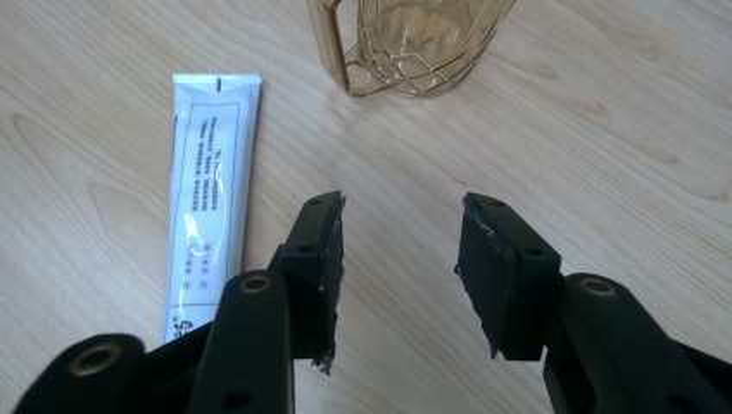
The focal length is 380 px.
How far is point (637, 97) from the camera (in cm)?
22.8
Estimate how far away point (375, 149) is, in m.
0.206
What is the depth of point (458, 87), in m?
0.221
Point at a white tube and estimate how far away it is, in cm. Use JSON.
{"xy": [216, 99], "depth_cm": 19.9}
